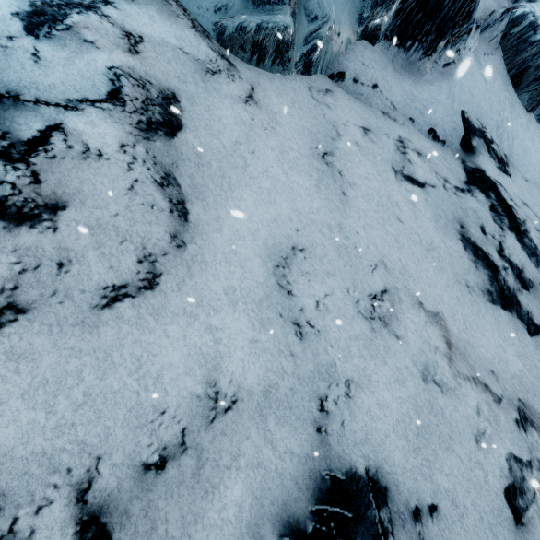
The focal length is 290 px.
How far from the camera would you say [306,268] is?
419cm

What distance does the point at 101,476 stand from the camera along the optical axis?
2352 mm

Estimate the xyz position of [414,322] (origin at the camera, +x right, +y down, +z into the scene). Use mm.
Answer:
(2275, 810, 4712)

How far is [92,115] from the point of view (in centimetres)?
331

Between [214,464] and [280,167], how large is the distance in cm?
419

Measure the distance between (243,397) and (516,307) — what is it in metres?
6.66

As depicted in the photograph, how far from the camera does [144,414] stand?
2.64 metres

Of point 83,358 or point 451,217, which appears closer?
point 83,358

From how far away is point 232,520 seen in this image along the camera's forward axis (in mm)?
2741

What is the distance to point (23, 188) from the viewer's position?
267cm

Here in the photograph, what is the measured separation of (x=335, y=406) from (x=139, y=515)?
217cm

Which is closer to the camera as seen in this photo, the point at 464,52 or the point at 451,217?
the point at 451,217

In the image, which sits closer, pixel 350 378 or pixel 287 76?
pixel 350 378

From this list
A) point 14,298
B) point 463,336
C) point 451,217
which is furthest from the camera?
point 451,217

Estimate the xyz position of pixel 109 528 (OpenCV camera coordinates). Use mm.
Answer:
(-1213, 1942, 2284)

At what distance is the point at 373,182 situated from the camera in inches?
235

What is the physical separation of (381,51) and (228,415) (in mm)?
9502

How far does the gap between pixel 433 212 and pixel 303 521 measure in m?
6.18

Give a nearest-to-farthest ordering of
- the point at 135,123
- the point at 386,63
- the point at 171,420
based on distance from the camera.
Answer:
the point at 171,420, the point at 135,123, the point at 386,63

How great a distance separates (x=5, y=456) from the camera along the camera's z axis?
2.09m

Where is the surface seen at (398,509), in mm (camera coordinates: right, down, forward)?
(1369, 2541, 3253)

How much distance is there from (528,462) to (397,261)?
3.47 m

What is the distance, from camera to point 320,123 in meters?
6.06
